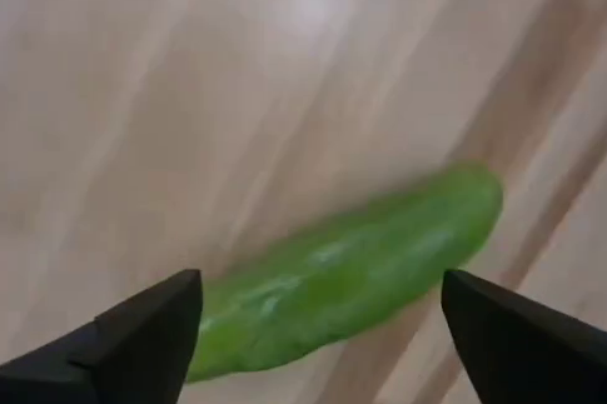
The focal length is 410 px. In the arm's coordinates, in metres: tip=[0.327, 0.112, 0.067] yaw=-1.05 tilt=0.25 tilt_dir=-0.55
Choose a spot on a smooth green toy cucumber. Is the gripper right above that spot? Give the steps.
Smooth green toy cucumber: pixel (331, 283)
Spot straight below the gripper: (274, 223)
Gap right in the image ≈ 0.019 m
Gap up in the image ≈ -0.023 m
Image right, in the arm's axes = (cos(yaw), sin(yaw)) = (cos(-1.05), sin(-1.05)) = (0.498, -0.867)
Image up, in the arm's axes = (-sin(yaw), cos(yaw)) = (0.867, 0.498)
Move = gap right · image right + gap up · image up = 0.019 · (0.498, -0.867) + (-0.023) · (0.867, 0.498) = (-0.010, -0.028) m
New position = tip + move = (0.327, 0.112) + (-0.010, -0.028) = (0.317, 0.084) m
Length of the move = √((-0.010)² + (-0.028)²) = 0.030 m
Lined up (within 0.02 m)? 0.030 ≥ 0.02, so no
